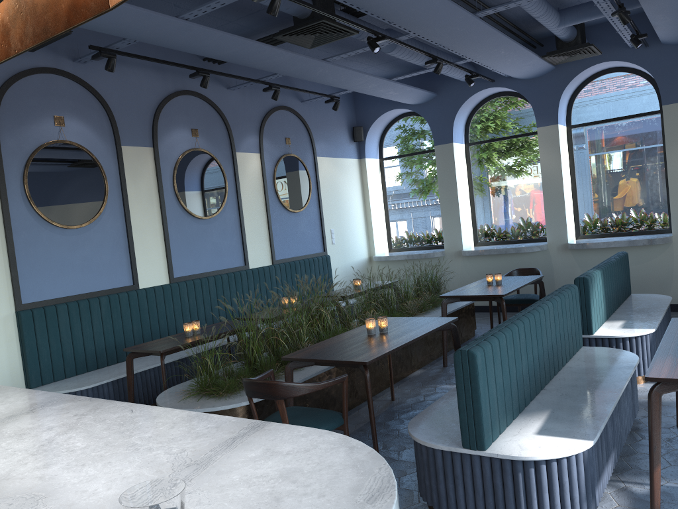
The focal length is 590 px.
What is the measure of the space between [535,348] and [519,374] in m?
0.34

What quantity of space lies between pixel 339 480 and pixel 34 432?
3.51ft

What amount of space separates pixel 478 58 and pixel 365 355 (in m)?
4.67

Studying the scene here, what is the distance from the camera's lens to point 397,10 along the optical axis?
5045 millimetres

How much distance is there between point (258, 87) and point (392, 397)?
484 cm

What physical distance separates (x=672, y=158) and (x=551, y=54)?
2.07 meters

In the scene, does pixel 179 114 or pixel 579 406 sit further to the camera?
pixel 179 114

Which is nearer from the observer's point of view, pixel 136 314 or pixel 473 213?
pixel 136 314

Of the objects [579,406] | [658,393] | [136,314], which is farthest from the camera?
[136,314]

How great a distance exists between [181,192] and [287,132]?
2.27 m

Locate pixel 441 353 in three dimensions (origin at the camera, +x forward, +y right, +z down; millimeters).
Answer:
(6678, 1163, 1126)

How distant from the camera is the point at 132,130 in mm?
6335

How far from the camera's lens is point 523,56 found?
7.21 m

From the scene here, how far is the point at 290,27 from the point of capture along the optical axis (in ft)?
18.2

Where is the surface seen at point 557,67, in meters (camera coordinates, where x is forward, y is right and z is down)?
(8.21, 3.05, -2.62)

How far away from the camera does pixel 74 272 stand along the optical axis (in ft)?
18.7

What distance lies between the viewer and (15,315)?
17.1 feet

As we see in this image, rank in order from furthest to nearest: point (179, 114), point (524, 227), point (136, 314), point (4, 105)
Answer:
point (524, 227), point (179, 114), point (136, 314), point (4, 105)

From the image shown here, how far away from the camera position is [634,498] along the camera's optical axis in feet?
10.3

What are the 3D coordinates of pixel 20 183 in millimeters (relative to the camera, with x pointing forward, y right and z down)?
(5318, -2881, -639)

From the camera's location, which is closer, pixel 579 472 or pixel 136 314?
pixel 579 472

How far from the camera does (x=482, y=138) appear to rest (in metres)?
9.42

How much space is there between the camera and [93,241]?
588cm
